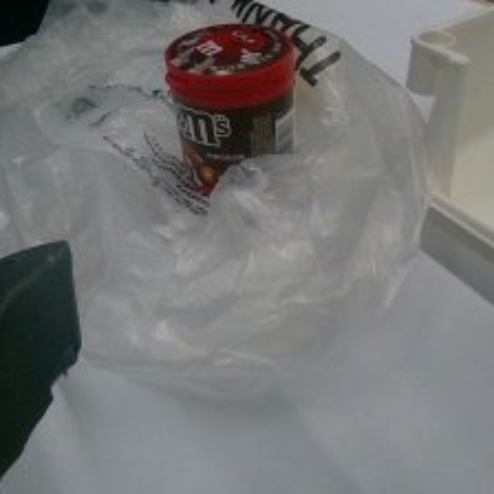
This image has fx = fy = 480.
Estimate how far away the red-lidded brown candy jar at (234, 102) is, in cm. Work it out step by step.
Actual size ≈ 5.9 cm
Opposite edges: (177, 117), (292, 89)
Size in pixels = √((292 − 177)² + (117 − 89)²) = 118 px
Depth = focal length × actual size / size in pixels = 480 × 5.9 / 118 = 24.0 cm
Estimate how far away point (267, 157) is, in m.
0.24
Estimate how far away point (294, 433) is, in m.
0.17
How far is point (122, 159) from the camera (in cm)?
28.4
